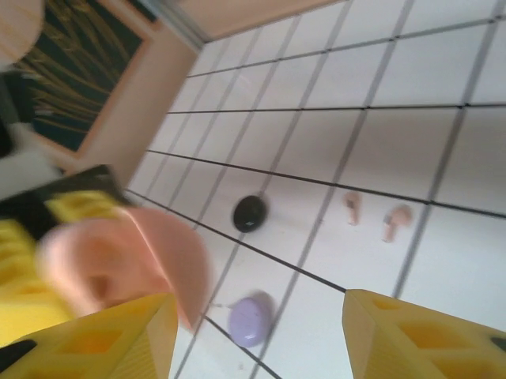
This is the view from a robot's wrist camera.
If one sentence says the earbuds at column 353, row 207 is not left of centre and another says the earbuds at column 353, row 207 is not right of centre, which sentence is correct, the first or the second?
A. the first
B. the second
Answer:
A.
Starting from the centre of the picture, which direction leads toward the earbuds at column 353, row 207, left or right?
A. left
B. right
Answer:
B.
